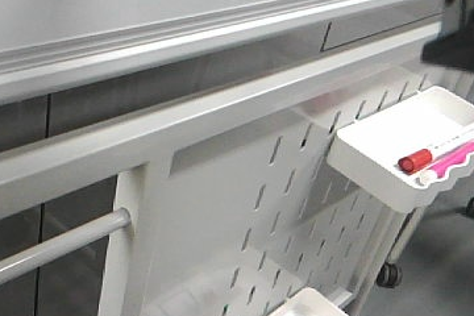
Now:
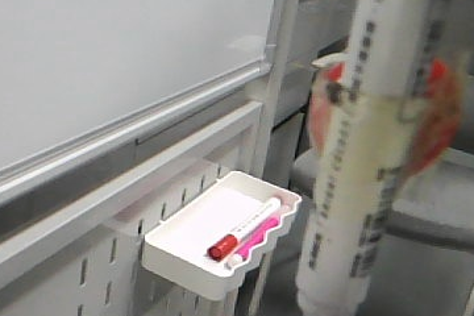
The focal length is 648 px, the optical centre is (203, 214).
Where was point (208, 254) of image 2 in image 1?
[398, 165]
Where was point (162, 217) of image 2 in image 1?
[357, 116]
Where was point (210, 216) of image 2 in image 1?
[405, 126]
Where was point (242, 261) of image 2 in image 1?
[437, 178]
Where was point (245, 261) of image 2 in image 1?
[441, 178]
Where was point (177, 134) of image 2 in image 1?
[395, 27]
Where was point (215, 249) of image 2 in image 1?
[407, 161]
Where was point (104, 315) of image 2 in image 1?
[280, 203]
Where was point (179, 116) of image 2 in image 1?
[406, 4]
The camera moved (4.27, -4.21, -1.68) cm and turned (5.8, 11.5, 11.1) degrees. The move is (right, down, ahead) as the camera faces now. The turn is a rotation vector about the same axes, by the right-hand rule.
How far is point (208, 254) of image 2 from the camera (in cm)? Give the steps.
Same point in image 1: (398, 165)
Lens distortion: small
Without the rotation = (398, 165) rotated by (-5.8, -11.5, -11.1) degrees = (256, 208)
Parallax in x = 256 - 208 = 48 px
Pixels from centre = 256 - 203 = 53 px
Depth = (focal length * move right - pixels from centre * move ahead) / parallax = (648 * 4.27 - 53 * (-1.68)) / 48 = (2766.96 - (-89.04)) / 48 = 2856 / 48 = 59.5 cm
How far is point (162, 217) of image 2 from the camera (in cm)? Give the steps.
Same point in image 1: (357, 116)
Lens distortion: small
Without the rotation = (357, 116) rotated by (-5.8, -11.5, -11.1) degrees = (209, 169)
Parallax in y = 169 - 217 = -48 px
Pixels from centre = 169 - 214 = -45 px
Depth = (focal length * move down - pixels from centre * move ahead) / parallax = (648 * (-4.21) - (-45) * (-1.68)) / (-48) = (-2728.08 - 75.6) / (-48) = -2803.68 / (-48) = 58.4 cm
